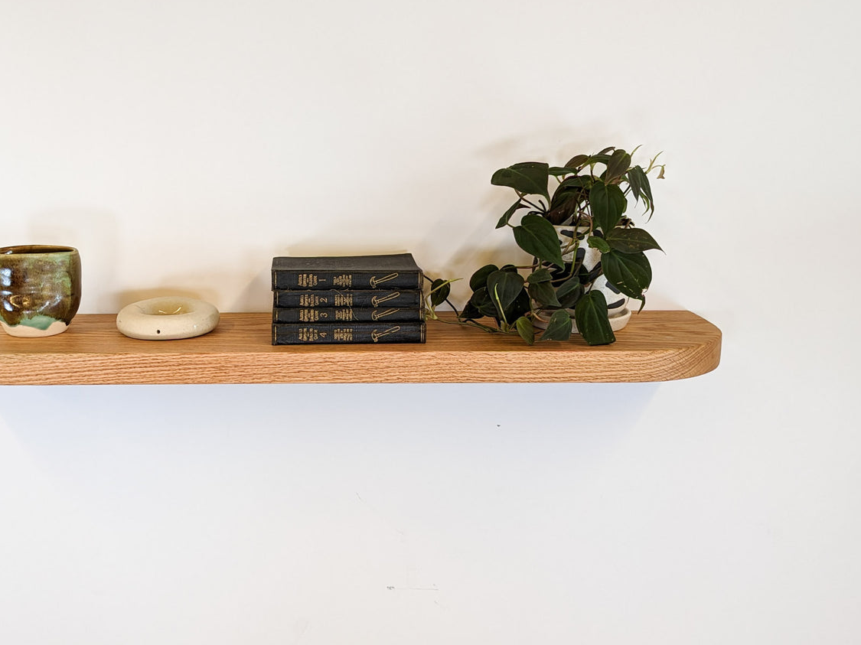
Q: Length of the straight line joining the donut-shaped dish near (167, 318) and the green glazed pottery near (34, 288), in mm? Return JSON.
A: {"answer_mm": 148}
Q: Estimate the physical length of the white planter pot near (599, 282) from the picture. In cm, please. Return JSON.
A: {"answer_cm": 13.5}
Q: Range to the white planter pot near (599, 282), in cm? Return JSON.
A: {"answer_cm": 94.0}
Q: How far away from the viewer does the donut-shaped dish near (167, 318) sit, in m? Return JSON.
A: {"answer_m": 0.940}
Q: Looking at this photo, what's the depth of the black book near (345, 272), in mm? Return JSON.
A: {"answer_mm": 919}
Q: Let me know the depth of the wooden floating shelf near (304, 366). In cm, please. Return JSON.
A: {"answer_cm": 89.1}
